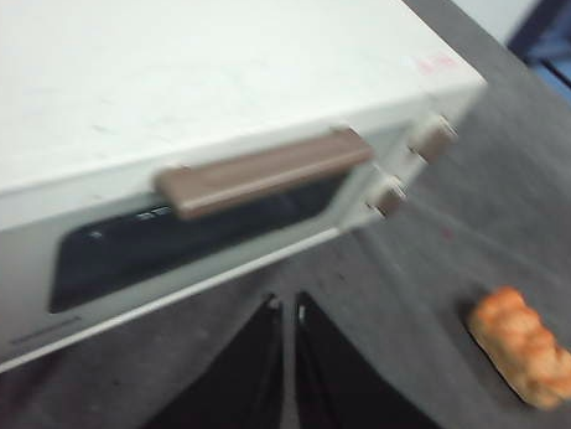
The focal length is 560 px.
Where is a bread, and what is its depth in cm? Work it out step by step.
Position in the image: (527, 349)
Opposite edges: (499, 373), (551, 330)
Span in pixels = sqrt((551 - 499)^2 + (373 - 330)^2) = 67 px
True span ≈ 5.9 cm
Depth = focal length * true span / span in pixels = 560 * 5.9 / 67 = 49.3 cm
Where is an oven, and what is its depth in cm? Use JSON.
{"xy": [170, 114], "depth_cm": 28.4}
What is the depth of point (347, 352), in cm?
9.1
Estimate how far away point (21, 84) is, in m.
0.261
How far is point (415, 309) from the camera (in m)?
0.530
